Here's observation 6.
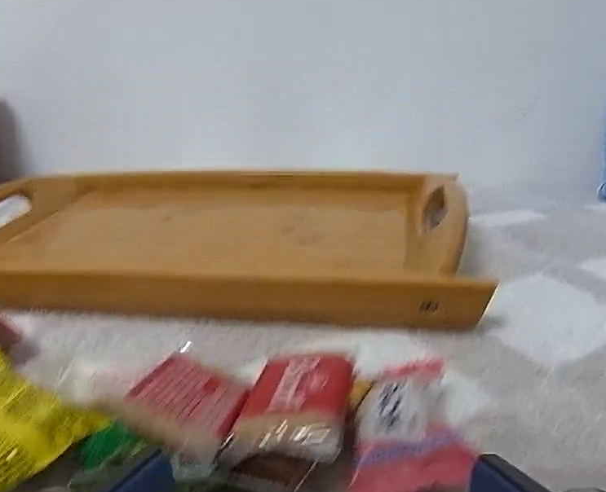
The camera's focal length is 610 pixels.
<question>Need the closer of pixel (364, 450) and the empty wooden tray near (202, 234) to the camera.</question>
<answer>Looks like pixel (364, 450).</answer>
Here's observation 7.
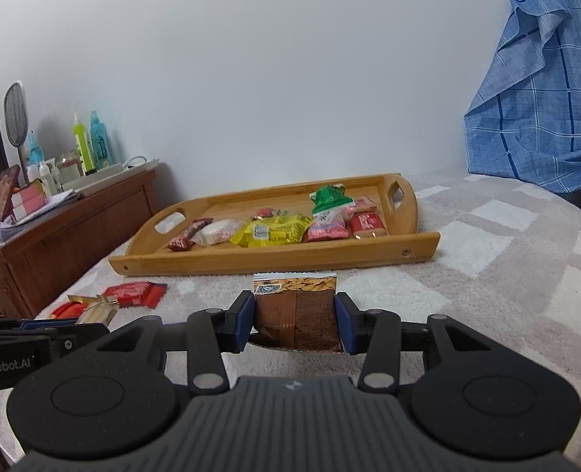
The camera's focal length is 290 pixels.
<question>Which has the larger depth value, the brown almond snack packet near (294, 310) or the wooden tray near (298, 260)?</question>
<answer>The wooden tray is further.</answer>
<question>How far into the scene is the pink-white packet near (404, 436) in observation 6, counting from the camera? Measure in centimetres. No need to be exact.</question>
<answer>It's 19 cm away.</answer>
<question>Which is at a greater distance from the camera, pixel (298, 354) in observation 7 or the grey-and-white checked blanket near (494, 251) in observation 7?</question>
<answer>The grey-and-white checked blanket near (494, 251) in observation 7 is the more distant one.</answer>
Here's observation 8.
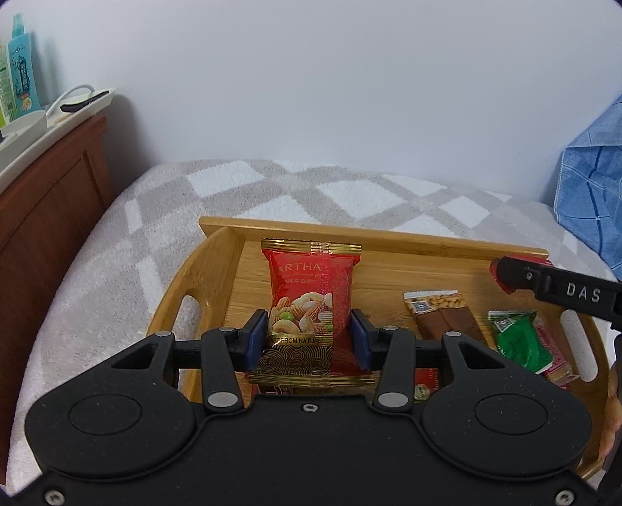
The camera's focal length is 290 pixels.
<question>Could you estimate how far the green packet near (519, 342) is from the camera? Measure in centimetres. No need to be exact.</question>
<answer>Close to 17 cm.</answer>
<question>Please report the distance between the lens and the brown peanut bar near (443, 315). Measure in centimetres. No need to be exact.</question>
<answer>Its depth is about 20 cm.</answer>
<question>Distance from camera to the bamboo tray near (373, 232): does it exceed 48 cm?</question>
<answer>No</answer>
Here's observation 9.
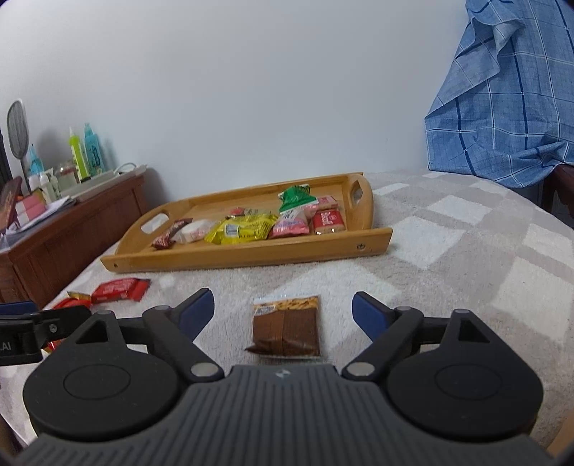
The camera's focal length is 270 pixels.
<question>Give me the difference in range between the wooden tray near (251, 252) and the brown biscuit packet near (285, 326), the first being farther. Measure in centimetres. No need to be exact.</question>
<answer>Something like 9 cm.</answer>
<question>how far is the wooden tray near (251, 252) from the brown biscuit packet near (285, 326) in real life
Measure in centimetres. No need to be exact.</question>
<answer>Best guess: 11 cm.</answer>
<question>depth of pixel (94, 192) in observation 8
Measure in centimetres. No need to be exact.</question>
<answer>Close to 32 cm.</answer>
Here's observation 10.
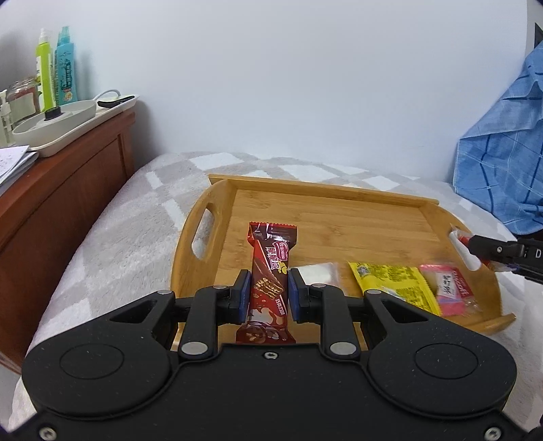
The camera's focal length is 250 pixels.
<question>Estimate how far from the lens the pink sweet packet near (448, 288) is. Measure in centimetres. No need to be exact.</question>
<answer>Roughly 20 cm from the viewpoint.</answer>
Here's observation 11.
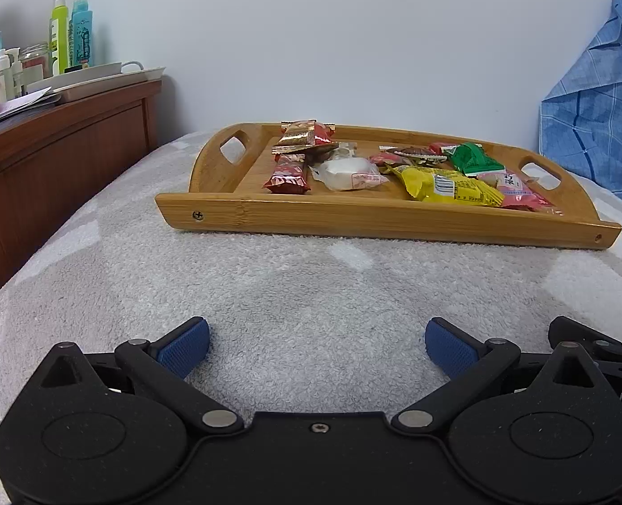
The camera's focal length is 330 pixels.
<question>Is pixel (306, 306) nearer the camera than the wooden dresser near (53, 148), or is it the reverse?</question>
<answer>Pixel (306, 306) is closer.</answer>
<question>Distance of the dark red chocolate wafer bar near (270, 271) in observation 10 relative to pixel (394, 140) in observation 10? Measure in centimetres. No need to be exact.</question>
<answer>The distance is about 55 cm.</answer>
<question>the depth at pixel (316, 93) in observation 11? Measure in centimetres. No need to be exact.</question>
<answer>The camera is 60 cm from pixel (316, 93) in observation 11.</answer>
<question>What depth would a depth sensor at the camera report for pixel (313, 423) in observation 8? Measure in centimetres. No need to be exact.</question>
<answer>About 5 cm from the camera.</answer>
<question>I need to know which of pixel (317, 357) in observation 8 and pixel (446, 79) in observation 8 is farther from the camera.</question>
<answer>It's pixel (446, 79) in observation 8.</answer>
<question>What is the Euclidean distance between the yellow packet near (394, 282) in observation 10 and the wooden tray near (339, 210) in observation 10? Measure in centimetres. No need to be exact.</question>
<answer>Somewhere around 14 cm.</answer>
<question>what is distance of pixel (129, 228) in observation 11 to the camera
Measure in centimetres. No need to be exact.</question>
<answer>Roughly 25 cm.</answer>
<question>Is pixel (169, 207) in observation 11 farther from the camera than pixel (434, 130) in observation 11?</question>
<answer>No</answer>
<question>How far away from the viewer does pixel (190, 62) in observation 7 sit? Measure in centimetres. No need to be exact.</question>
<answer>That's 64 cm.</answer>
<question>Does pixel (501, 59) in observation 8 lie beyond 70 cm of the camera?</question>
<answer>No</answer>
